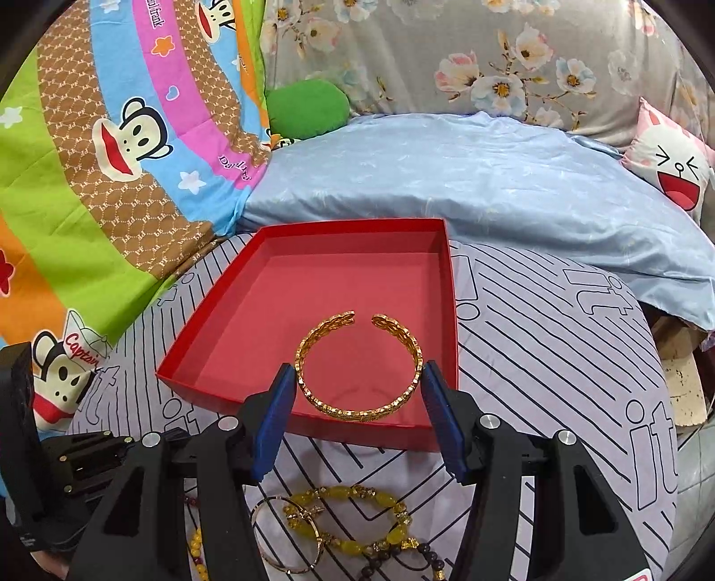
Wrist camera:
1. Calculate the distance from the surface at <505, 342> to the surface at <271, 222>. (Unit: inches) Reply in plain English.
The estimated distance from the surface at <271, 222> to the surface at <505, 342> is 17.3 in.
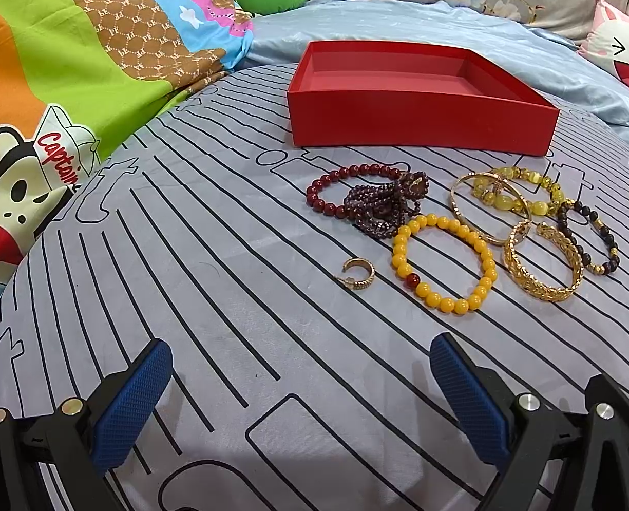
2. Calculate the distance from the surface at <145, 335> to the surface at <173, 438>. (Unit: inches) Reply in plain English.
The estimated distance from the surface at <173, 438> to the surface at <145, 335> is 2.3 in.
